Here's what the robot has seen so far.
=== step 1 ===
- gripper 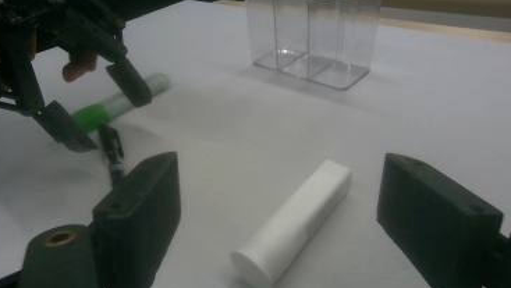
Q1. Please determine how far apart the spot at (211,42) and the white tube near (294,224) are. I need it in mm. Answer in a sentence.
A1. The distance from the spot at (211,42) to the white tube near (294,224) is 356 millimeters.

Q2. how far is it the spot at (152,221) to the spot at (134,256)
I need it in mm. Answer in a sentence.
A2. Measured in 3D, the distance from the spot at (152,221) to the spot at (134,256) is 10 millimeters.

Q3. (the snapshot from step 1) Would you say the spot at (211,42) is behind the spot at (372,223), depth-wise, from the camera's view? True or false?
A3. true

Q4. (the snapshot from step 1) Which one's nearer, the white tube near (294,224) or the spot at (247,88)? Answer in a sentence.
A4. Of the spot at (247,88) and the white tube near (294,224), the one nearer the lens is the white tube near (294,224).

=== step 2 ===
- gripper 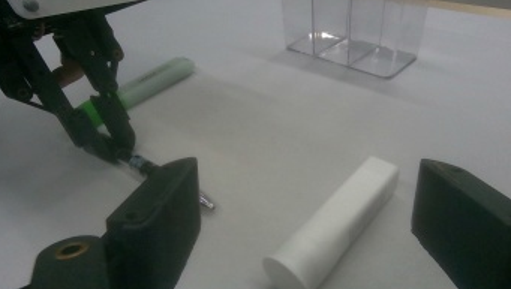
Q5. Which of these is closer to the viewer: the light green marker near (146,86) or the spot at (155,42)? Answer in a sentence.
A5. Between the light green marker near (146,86) and the spot at (155,42), the one that comes first in depth is the light green marker near (146,86).

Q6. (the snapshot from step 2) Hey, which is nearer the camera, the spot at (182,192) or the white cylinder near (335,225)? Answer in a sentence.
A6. Between the spot at (182,192) and the white cylinder near (335,225), the one closer to the camera is the spot at (182,192).

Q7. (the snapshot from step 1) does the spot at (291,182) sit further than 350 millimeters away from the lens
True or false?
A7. false

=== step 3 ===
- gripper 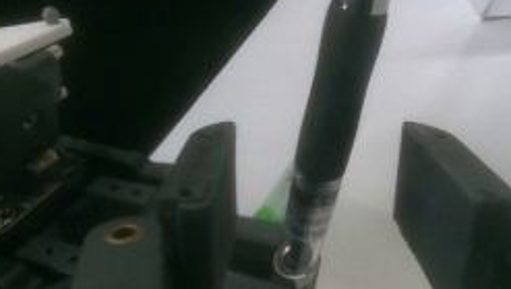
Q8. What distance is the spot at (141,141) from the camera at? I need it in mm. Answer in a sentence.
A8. The estimated depth of the spot at (141,141) from the camera is 1274 millimeters.

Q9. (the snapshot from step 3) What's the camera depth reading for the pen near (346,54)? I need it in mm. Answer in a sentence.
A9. The estimated depth of the pen near (346,54) from the camera is 85 millimeters.

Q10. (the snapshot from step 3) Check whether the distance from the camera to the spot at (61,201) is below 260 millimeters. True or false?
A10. true

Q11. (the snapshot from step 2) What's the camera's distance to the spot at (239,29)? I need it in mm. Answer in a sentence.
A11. Relative to the camera, the spot at (239,29) sits at a depth of 425 millimeters.

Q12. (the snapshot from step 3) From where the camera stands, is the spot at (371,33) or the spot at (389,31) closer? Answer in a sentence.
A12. Of the spot at (389,31) and the spot at (371,33), the one nearer the lens is the spot at (371,33).

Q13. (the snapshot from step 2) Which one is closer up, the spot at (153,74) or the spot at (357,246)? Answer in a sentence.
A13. Measured from the camera, the closer of the spot at (153,74) and the spot at (357,246) is the spot at (357,246).

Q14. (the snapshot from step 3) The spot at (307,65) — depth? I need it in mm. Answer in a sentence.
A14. The camera's distance to the spot at (307,65) comes out to 398 millimeters.

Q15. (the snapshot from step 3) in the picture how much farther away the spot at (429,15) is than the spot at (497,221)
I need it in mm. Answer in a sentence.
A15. The camera's distance to the spot at (429,15) is greater than its distance to the spot at (497,221) by 246 millimeters.

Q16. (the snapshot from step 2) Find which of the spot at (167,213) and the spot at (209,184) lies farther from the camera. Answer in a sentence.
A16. Of the spot at (167,213) and the spot at (209,184), the one farther from the camera is the spot at (209,184).

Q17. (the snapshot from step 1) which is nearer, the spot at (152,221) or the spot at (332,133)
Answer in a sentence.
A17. Comparing the spot at (152,221) and the spot at (332,133), the smaller distance from the camera belongs to the spot at (152,221).

